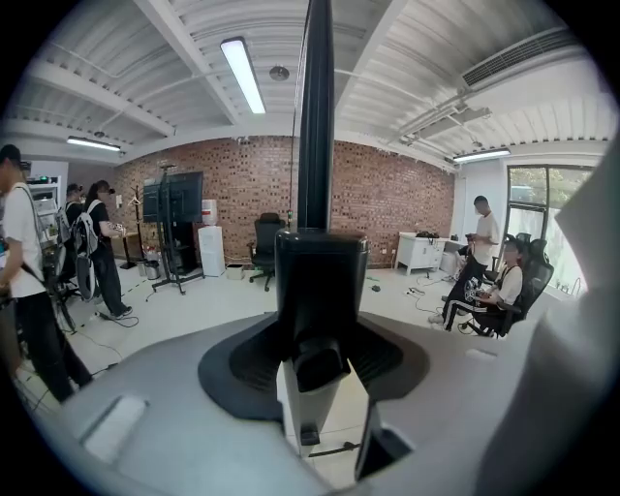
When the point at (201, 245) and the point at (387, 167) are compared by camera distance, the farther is the point at (387, 167).
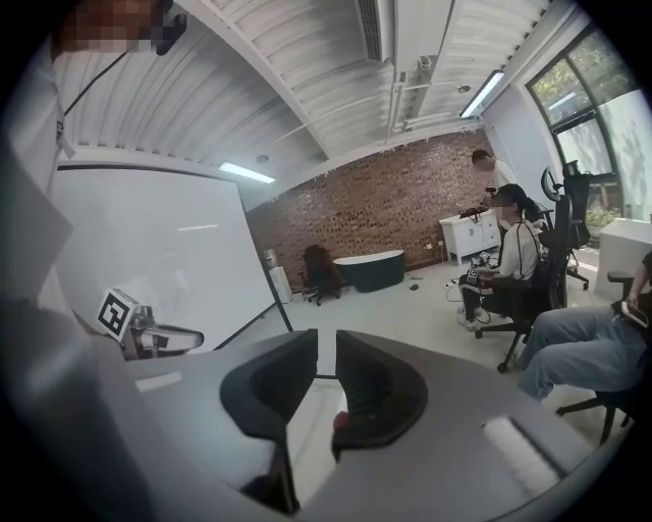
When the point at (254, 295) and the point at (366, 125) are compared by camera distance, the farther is the point at (366, 125).
